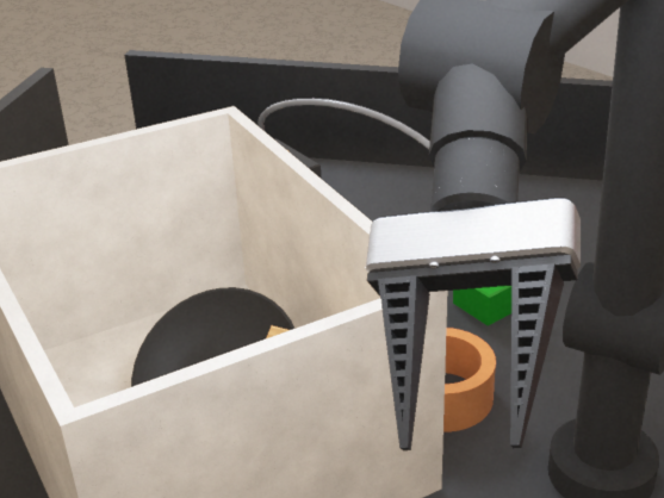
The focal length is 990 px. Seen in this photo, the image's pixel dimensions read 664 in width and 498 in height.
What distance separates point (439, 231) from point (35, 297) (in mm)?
621

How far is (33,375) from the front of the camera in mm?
699

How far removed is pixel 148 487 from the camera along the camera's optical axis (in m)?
0.71

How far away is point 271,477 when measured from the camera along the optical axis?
0.76 m

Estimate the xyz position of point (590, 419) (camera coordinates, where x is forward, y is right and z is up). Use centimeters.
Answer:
(82.3, 21.8, -14.4)

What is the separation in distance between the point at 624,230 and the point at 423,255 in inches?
9.47

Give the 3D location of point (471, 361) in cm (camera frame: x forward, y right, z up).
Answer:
(98.8, 14.0, -11.3)

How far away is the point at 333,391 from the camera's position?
2.474ft

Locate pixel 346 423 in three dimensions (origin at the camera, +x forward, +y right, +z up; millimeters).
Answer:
(778, 11, -137)

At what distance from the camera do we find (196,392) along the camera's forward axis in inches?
27.10

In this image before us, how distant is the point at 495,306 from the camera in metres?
1.07

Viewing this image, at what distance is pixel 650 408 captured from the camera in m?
0.96

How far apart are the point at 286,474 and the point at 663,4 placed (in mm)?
439

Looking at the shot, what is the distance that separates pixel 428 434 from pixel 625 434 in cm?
16.6

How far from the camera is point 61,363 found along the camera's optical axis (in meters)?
1.05

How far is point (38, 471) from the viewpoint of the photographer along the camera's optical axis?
911 mm
